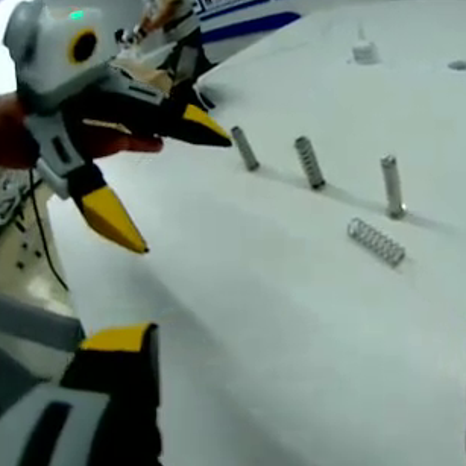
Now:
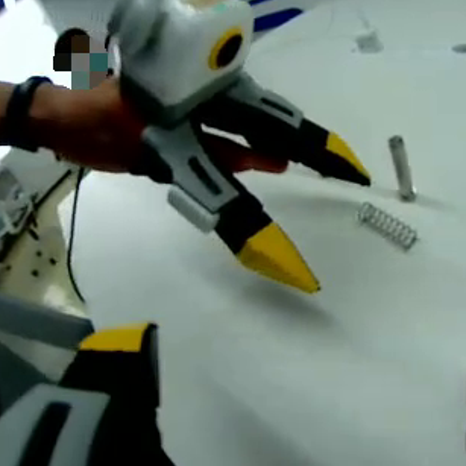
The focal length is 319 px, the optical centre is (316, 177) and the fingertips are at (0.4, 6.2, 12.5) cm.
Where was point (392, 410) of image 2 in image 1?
[383, 417]
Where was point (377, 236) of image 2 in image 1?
[365, 251]
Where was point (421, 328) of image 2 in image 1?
[411, 341]
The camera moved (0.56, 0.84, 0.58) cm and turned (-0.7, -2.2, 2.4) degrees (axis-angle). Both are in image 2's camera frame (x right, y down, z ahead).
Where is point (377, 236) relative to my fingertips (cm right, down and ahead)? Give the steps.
Same point in image 1: (365, 251)
Lens distortion: small
With the camera's turn undone = (365, 251) rotated by (0.7, 2.2, -2.4) degrees = (380, 245)
Parallax in y = 245 - 236 = 9 px, too small to triangulate
Depth by eye ≈ 23.9 cm
Right of the camera ≈ 4.7 cm
Down from the camera ≈ 4.5 cm
From the fingertips = (right, down, depth) - fingertips = (4.7, 4.5, 23.9) - (0.4, 6.2, 12.5) = (4.3, -1.7, 11.4) cm
Between the fingers? no
